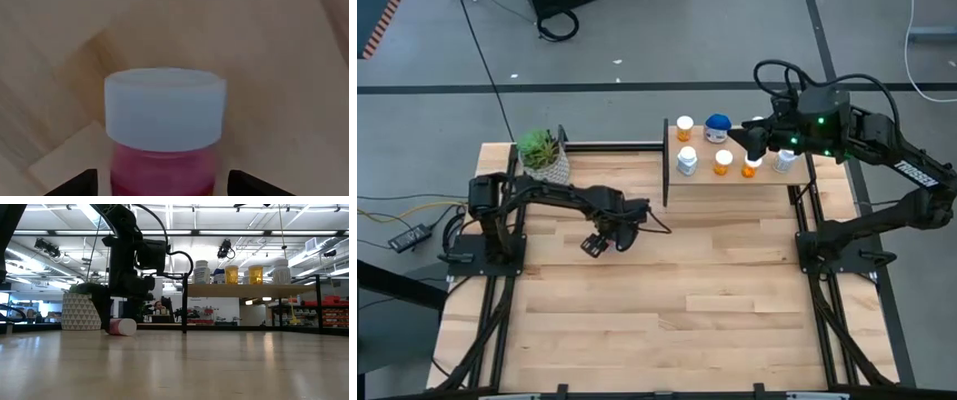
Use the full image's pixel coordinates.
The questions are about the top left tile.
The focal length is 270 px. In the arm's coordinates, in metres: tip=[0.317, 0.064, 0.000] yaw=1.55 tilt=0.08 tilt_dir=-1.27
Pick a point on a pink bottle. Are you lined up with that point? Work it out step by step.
Pink bottle: pixel (163, 167)
Going straight down, the gripper lands at: (169, 183)
Gap right in the image ≈ -0.002 m
Gap up in the image ≈ 0.017 m
Image right, in the arm's axes = (cos(yaw), sin(yaw)) = (cos(1.55), sin(1.55)) = (0.021, 1.000)
Image up, in the arm's axes = (-sin(yaw), cos(yaw)) = (-1.000, 0.021)
Move = gap right × image right + gap up × image up = -0.002 × (0.021, 1.000) + 0.017 × (-1.000, 0.021) = (-0.017, -0.002) m
Goal = tip + move = (0.317, 0.064) + (-0.017, -0.002) = (0.300, 0.062) m
Distance to move = √((-0.017)² + (-0.002)²) = 0.017 m
Lined up (within 0.02 m)? 0.017 < 0.02, so yes
